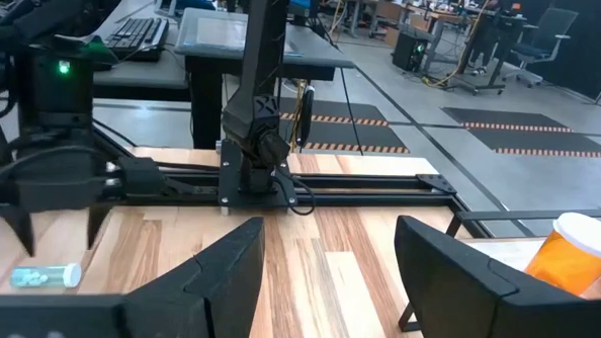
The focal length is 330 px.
1. which one closer to camera, the spot at pixel <405, 59> or the spot at pixel <143, 268>?
spot at pixel <143, 268>
2. which one closer to camera, the spot at pixel <598, 168> or the spot at pixel <148, 41>?
spot at pixel <148, 41>
3. which one closer to camera, the spot at pixel <297, 185> or the spot at pixel <293, 59>?
spot at pixel <297, 185>
4. Find the real distance, not the image one, between the spot at pixel <598, 168> and the spot at pixel <148, 41>. Use cm. Number only.
362.1
5. is the spot at pixel <391, 304> closer than 80 cm to the camera
True or false?
True.
